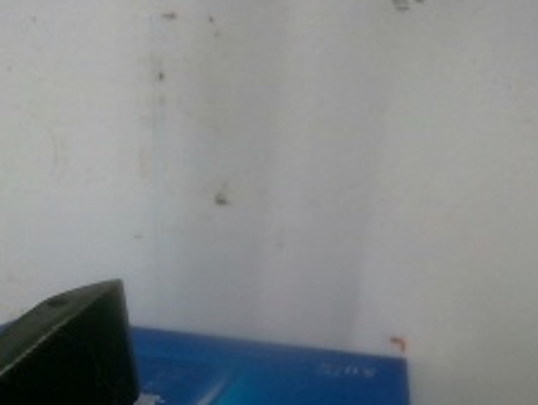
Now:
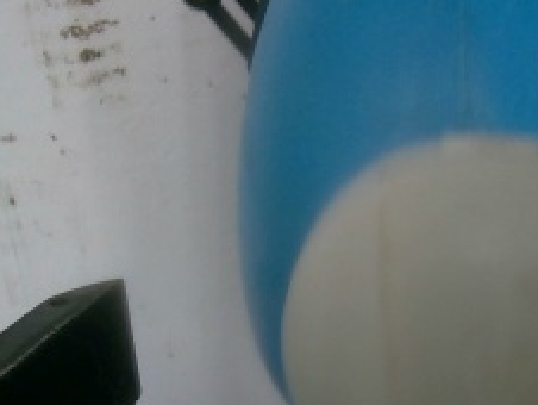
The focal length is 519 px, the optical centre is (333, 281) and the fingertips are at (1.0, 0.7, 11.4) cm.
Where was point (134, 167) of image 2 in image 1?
[280, 57]
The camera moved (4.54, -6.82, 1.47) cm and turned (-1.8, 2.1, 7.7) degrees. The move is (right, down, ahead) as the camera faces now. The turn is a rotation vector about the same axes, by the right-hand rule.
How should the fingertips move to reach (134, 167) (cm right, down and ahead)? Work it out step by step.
In image 1: (280, 57)
Lens distortion: small
Without the rotation = (280, 57) rotated by (1.8, -2.1, -7.7) degrees = (229, 47)
Parallax in y = 47 - 167 = -120 px
Pixels from centre = 47 - 281 = -234 px
Depth = (focal length * move down - pixels from centre * move ahead) / parallax = (519 * (-6.82) - (-234) * 1.47) / (-120) = (-3539.58 - (-343.98)) / (-120) = -3195.6 / (-120) = 26.6 cm
Right of the camera = (x - centre x) * depth / focal length = (134 - 333) * 26.6 / 519 = -10.2 cm
Down from the camera = (y - centre y) * depth / focal length = (167 - 281) * 26.6 / 519 = -5.8 cm
From the fingertips = (right, down, depth) - fingertips = (-10.2, -5.8, 26.6) - (1.0, 0.7, 11.4) = (-11.2, -6.5, 15.2) cm
Would the fingertips close on that exact spot? no
